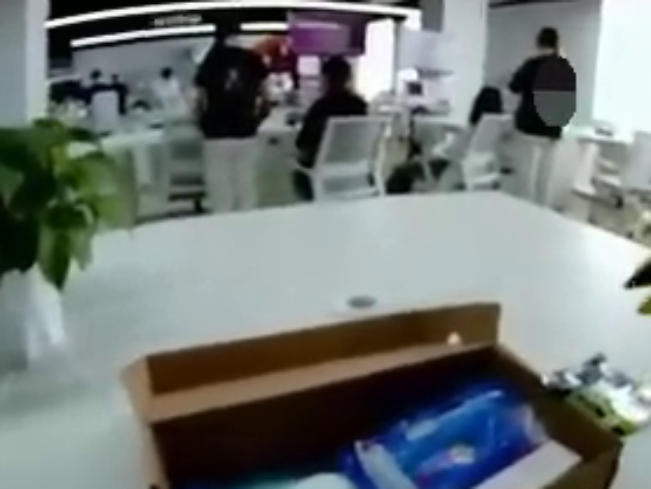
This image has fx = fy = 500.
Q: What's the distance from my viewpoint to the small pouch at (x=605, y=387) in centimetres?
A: Roughly 46 centimeters.
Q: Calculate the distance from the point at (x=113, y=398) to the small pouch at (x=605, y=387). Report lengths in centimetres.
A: Roughly 54 centimeters.
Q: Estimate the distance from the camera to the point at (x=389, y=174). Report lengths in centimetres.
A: Roughly 385 centimeters.
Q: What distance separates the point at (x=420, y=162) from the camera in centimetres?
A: Roughly 368 centimeters.
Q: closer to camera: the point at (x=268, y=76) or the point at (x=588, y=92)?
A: The point at (x=268, y=76).
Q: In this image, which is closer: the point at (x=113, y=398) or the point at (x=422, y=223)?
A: The point at (x=113, y=398).
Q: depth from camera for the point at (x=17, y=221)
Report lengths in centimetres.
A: Roughly 49 centimeters.
